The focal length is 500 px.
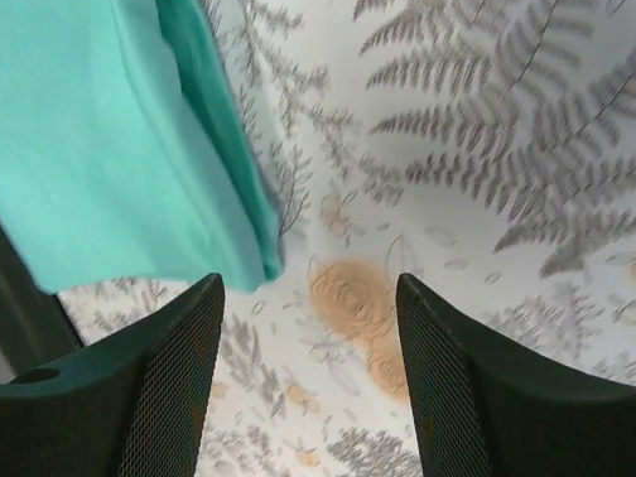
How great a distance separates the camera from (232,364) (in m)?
0.297

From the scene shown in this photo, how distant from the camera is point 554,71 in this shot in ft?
0.524

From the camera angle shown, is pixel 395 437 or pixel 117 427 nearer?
pixel 117 427

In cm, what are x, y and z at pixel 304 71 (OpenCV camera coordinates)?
(-0.5, -6.8, 20.0)

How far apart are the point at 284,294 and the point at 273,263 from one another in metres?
0.021

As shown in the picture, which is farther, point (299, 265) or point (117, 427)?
point (299, 265)

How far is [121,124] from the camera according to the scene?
0.225 metres

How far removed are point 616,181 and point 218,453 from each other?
296 millimetres

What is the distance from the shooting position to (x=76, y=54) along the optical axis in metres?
0.207

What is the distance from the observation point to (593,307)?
0.607ft

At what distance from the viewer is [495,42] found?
0.164 metres

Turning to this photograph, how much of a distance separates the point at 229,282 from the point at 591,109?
16.4 centimetres

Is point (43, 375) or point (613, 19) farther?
point (613, 19)

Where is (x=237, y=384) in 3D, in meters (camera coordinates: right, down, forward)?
(-0.048, 0.088, 0.302)

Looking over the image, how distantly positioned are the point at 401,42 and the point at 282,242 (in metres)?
0.108

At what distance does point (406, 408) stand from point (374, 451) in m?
0.041

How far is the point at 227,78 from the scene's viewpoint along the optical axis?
0.218 metres

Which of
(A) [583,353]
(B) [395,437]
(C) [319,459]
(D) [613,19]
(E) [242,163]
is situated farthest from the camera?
(C) [319,459]

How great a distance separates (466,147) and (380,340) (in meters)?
0.102

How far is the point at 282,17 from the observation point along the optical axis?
0.639 feet

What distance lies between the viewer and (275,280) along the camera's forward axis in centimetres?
25.3

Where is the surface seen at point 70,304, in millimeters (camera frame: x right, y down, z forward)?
(-179, 48, 356)

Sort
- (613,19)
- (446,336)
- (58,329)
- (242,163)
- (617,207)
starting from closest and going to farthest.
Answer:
(446,336) < (613,19) < (617,207) < (242,163) < (58,329)
